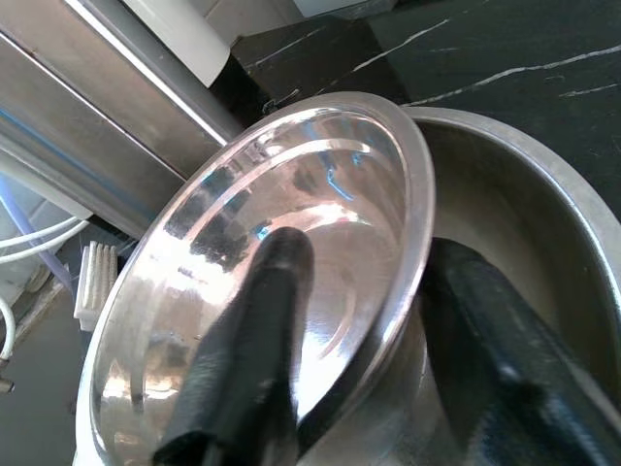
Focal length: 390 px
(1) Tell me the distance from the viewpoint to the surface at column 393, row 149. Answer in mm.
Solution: 115 mm.
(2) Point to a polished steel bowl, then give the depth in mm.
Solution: column 292, row 244, 91 mm
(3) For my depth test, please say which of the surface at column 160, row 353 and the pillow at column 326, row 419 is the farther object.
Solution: I can't see the pillow here.
